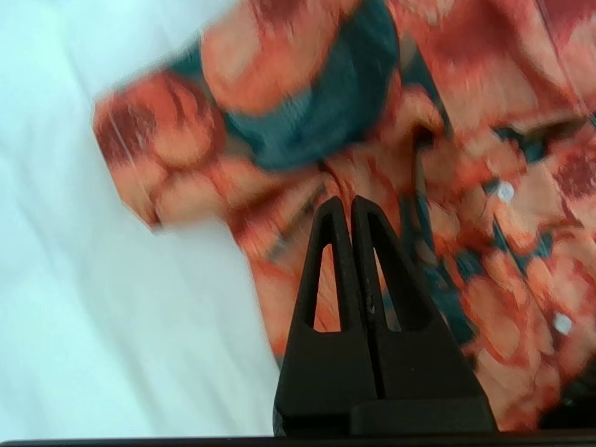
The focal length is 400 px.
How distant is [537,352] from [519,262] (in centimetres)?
6.7

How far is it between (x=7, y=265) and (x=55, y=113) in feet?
0.33

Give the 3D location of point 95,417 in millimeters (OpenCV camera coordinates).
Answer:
(-132, 127, 263)

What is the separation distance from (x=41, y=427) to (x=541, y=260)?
1.159 ft

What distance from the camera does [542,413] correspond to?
292 millimetres

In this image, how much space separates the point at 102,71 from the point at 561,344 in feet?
1.20

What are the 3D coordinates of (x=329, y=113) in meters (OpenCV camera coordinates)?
(0.014, -0.047, 0.172)

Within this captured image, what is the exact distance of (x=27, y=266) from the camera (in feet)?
0.83

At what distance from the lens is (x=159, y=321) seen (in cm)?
26.8

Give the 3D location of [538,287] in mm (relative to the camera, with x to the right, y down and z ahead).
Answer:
(171, 46, 277)

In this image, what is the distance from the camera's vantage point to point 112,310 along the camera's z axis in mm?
266

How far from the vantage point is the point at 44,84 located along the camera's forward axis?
24.7cm

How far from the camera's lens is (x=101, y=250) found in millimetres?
257

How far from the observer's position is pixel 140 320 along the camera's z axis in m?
0.27

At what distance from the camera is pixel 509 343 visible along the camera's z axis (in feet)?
0.86

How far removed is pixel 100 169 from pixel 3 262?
0.277ft

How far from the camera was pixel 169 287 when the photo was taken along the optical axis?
26.5cm

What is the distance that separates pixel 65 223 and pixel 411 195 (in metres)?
0.21
